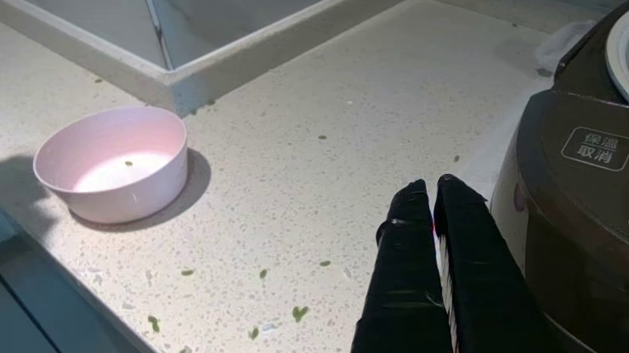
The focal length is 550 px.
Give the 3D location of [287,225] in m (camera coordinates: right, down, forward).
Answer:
(-0.020, 0.041, 0.456)

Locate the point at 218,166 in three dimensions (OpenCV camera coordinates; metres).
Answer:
(-0.085, -0.007, 0.529)

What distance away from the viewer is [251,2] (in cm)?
62.6

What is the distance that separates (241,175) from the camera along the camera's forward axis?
20.32 inches

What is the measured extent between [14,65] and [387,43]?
0.442 meters

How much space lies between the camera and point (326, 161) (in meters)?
0.517

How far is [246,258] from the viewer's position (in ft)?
1.424

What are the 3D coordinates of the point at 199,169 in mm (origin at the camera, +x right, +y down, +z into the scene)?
(-103, -5, 530)

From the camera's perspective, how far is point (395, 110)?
0.572m

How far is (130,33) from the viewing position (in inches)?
23.65

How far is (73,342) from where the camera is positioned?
25.86 inches

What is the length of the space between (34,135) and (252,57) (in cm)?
23.2

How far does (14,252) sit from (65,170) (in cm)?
10.9

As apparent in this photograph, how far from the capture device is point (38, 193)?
1.723 feet

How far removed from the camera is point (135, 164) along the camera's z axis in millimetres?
541

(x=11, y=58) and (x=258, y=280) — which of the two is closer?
(x=258, y=280)

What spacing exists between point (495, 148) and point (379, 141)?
11.0cm

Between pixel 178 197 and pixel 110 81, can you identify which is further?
pixel 110 81

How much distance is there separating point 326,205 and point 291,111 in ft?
0.512

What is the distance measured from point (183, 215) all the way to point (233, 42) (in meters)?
0.231

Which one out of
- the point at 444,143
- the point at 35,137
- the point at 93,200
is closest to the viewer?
the point at 93,200

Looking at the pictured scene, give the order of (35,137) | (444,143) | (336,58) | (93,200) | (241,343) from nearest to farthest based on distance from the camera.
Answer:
(241,343) < (93,200) < (444,143) < (35,137) < (336,58)

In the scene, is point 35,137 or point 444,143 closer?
point 444,143
